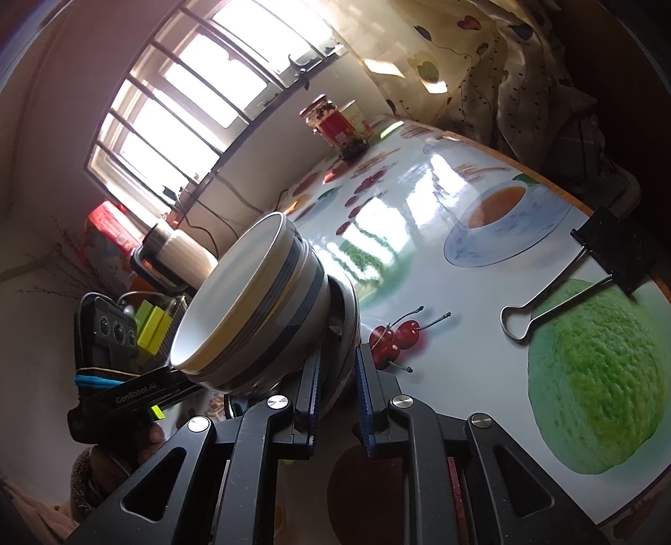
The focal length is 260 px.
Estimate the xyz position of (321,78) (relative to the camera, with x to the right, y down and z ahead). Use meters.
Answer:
(-0.037, -0.547, 0.520)

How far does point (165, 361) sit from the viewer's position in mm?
617

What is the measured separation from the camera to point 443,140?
0.25m

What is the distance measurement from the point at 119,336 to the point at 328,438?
205 millimetres

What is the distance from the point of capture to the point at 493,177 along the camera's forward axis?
0.532 feet

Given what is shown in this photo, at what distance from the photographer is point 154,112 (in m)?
0.54

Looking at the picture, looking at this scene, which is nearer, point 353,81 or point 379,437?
point 379,437

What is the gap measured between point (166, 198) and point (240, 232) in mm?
323

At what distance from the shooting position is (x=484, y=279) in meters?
0.13

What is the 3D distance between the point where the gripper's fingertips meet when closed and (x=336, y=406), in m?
0.04

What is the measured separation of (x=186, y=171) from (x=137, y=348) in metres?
0.71

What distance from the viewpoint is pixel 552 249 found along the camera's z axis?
10.2 centimetres

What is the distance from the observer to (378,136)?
446 mm

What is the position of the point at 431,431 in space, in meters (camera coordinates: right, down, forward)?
(0.027, 0.041, 0.061)

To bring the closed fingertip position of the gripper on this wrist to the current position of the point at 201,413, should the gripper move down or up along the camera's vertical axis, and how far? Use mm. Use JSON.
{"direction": "down", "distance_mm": 129}

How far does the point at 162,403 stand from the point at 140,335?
0.67 metres

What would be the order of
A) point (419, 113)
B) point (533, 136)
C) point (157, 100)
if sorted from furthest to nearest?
point (157, 100)
point (419, 113)
point (533, 136)

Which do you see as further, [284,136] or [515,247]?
[284,136]

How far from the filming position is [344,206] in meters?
0.33

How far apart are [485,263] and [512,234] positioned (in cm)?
2.7

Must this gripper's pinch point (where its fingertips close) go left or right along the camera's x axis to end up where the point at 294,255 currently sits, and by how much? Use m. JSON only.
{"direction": "left", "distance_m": 0.019}

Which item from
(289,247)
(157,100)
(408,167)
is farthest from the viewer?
(157,100)

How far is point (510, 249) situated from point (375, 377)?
0.11m

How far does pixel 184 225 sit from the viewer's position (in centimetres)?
79.2

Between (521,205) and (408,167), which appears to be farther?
(408,167)

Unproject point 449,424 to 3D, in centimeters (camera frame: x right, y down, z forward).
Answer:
(3.7, 4.5, 6.9)

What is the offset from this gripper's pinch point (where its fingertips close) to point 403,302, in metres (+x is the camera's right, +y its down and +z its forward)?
(0.043, -0.025, 0.034)
